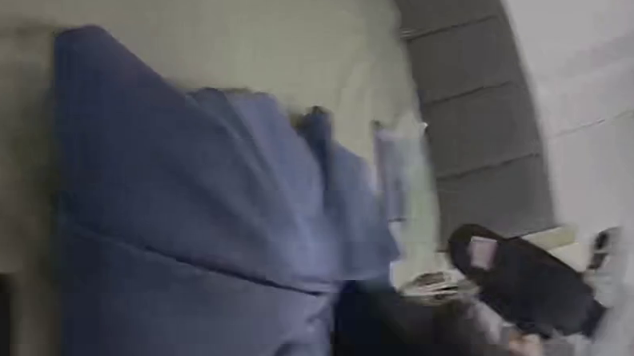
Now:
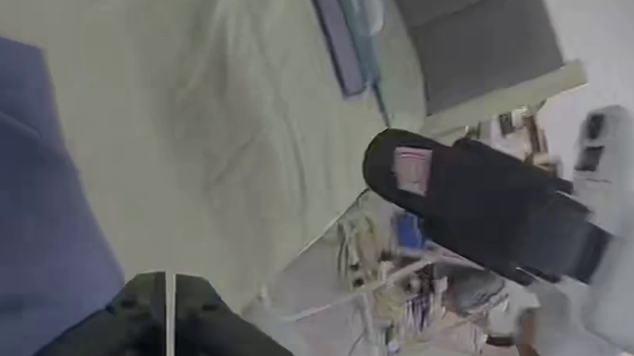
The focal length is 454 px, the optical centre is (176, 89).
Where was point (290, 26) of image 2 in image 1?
[362, 156]
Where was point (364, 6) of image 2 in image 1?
[404, 153]
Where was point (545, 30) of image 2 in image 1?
[546, 196]
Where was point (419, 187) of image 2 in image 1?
[485, 264]
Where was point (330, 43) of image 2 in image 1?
[380, 176]
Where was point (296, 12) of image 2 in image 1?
[366, 146]
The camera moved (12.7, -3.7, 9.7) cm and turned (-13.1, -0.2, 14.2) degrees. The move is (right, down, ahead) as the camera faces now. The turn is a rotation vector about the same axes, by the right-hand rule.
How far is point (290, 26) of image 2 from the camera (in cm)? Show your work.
Same point in image 1: (362, 156)
Lens distortion: too large to triangulate
Depth ~ 47.2 cm
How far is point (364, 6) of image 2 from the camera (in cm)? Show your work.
Same point in image 1: (404, 153)
Lens distortion: too large to triangulate
Depth ~ 69.3 cm
